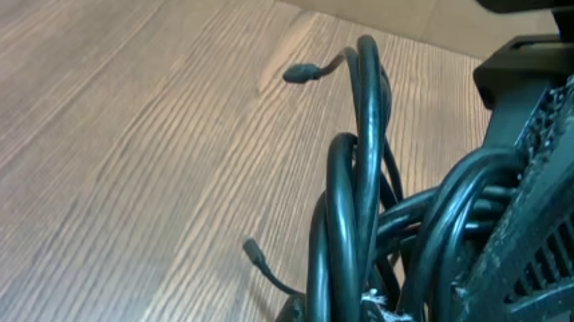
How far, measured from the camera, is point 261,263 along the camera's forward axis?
0.457 m

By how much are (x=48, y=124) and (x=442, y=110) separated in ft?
1.751

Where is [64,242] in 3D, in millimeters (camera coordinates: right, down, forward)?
(-215, 80, 453)

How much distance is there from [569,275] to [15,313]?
1.445ft

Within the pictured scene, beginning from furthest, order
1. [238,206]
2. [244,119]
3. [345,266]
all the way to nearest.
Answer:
1. [244,119]
2. [238,206]
3. [345,266]

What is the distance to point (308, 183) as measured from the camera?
21.00 inches

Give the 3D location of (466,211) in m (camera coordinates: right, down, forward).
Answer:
(0.044, 0.013, 0.103)

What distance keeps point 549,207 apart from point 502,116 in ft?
0.131

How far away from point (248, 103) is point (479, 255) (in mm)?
522

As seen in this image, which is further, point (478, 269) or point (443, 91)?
point (443, 91)

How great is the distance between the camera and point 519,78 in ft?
0.458

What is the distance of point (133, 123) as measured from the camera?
56.5 cm

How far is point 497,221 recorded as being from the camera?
4.50 inches

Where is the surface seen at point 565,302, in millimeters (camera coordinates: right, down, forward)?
(79, 40, 114)

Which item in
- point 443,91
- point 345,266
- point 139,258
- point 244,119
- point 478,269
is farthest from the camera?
point 443,91

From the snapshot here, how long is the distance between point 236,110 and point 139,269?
0.249 meters

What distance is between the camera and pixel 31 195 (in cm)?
48.3

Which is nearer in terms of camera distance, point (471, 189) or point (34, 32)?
point (471, 189)

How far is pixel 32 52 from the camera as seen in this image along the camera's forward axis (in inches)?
24.73

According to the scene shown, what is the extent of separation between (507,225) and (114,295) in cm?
39.7

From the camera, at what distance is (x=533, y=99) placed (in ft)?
0.413

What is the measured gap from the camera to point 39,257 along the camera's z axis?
1.444 ft

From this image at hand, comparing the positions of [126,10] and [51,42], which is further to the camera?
[126,10]
